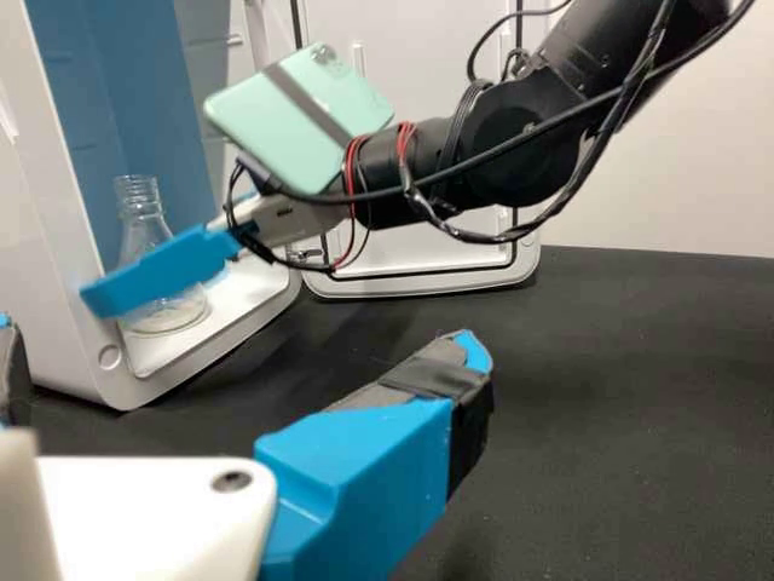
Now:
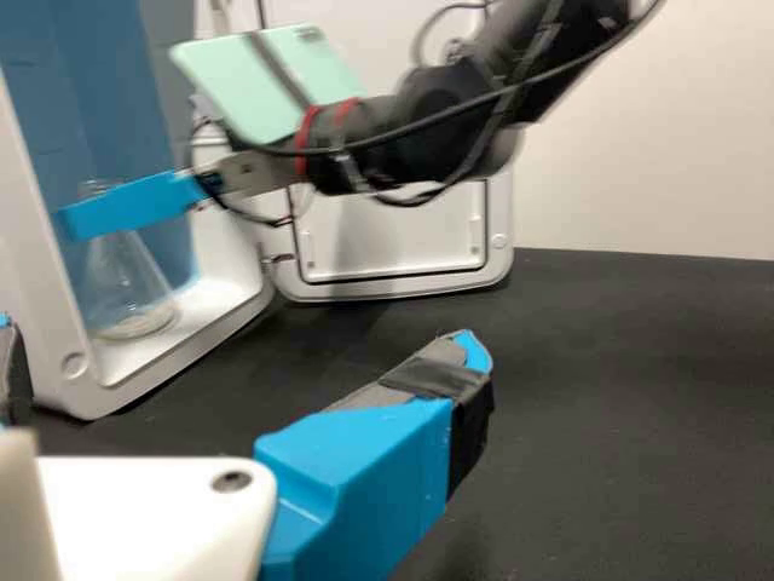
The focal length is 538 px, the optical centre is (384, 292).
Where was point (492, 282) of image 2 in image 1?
[519, 280]
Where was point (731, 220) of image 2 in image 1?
[768, 220]
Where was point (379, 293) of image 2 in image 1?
[405, 290]
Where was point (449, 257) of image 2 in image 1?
[476, 254]
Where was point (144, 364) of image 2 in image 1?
[176, 357]
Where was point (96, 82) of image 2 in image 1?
[130, 80]
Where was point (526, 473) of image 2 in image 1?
[553, 475]
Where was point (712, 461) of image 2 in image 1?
[746, 468]
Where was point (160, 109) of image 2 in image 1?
[192, 106]
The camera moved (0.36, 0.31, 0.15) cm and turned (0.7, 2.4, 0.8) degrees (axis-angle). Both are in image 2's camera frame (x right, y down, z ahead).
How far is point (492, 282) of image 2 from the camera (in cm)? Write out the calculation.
In image 1: (519, 280)
Lens distortion: small
With the camera's turn undone = (519, 280) rotated by (-0.7, -2.4, -0.8) degrees = (495, 285)
Shift in x = 495 - 492 = 3 px, too small to triangulate
Estimated depth ≈ 61.4 cm
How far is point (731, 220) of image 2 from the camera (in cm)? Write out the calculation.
In image 1: (768, 220)
Lens distortion: too large to triangulate
Estimated depth ≈ 64.9 cm
